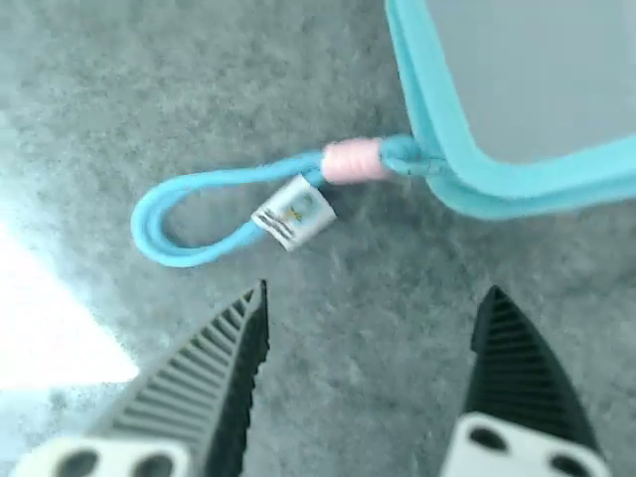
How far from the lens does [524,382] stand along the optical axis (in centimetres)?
8.9

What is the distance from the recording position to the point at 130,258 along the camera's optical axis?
201mm

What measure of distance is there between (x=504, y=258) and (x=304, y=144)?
0.104 metres

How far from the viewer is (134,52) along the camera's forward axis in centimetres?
21.0

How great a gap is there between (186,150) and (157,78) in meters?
0.037

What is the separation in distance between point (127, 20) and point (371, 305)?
0.175m

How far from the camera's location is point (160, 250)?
0.199 metres

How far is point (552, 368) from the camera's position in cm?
9.3

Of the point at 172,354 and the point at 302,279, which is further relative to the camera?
the point at 302,279

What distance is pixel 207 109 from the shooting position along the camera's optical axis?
20.6 centimetres

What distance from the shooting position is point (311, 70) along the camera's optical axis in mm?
208

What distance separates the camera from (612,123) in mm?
201

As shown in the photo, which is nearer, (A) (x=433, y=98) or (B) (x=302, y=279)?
(A) (x=433, y=98)

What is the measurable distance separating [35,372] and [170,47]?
15.8 centimetres

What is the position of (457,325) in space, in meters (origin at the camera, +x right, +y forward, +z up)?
(0.063, 0.200, -0.038)

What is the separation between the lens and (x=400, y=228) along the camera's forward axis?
203 millimetres

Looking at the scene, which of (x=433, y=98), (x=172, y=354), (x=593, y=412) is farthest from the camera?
(x=593, y=412)

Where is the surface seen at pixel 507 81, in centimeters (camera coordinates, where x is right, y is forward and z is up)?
(8.6, 20.3, 7.1)

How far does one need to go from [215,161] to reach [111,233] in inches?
2.21

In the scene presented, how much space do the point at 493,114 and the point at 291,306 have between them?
0.408 feet

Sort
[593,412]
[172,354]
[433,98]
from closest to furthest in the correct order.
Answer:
[172,354] < [433,98] < [593,412]

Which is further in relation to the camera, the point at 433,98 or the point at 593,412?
the point at 593,412

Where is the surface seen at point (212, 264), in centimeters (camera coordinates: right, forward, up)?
(-4.7, 20.1, -1.1)
